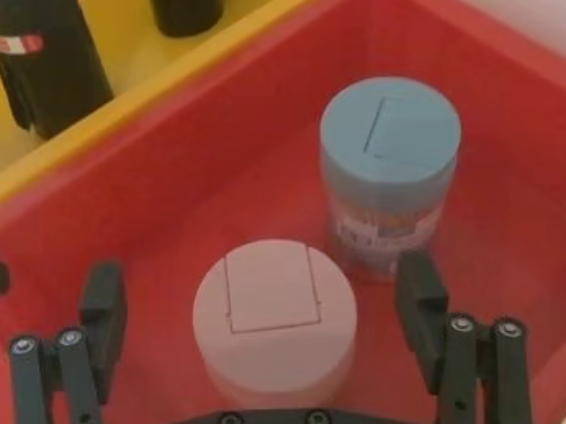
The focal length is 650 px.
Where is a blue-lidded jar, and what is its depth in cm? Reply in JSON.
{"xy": [390, 130], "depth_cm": 22.6}
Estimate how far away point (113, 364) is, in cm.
14.8
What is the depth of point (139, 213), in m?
0.282
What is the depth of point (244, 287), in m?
0.197
